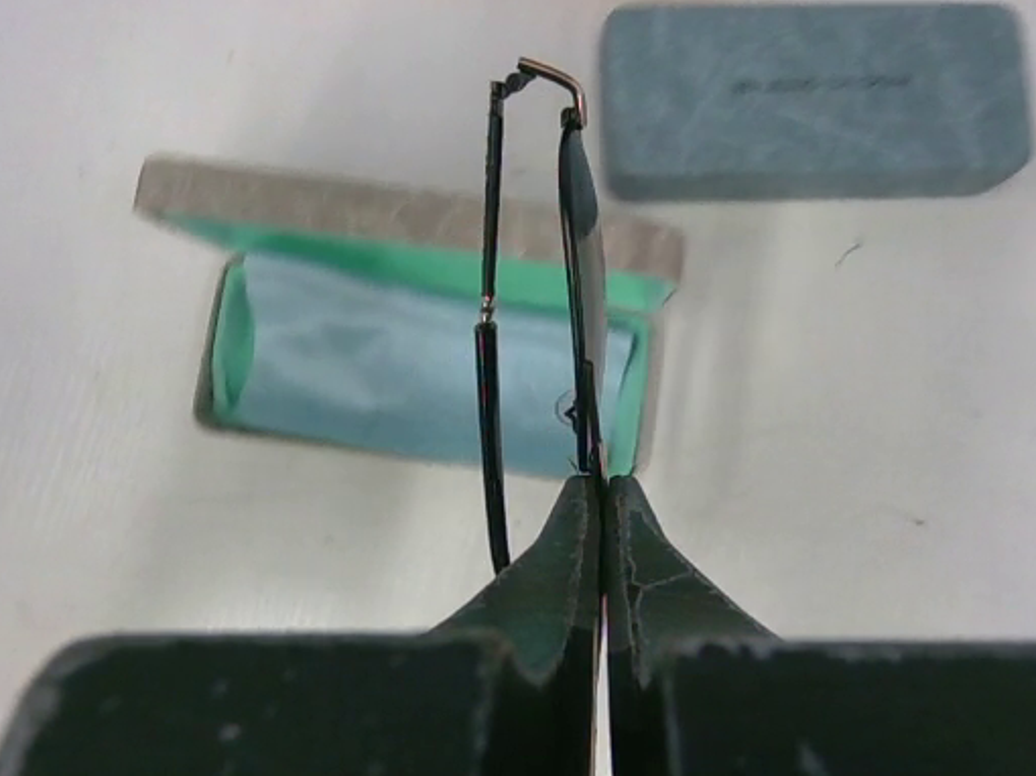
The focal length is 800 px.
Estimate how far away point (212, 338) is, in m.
0.295
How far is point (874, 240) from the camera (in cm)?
32.2
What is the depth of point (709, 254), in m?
0.317
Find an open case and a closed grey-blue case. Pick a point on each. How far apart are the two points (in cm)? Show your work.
Open case: at (372, 360), depth ≈ 29.5 cm
Closed grey-blue case: at (815, 100), depth ≈ 28.9 cm
Difference in the image plane ≈ 18.9 cm
Depth difference = 29.5 - 28.9 = 0.6 cm
Straight-line distance = √(difference in the image plane² + depth difference²) = √(18.9² + 0.6²) = 18.9 cm
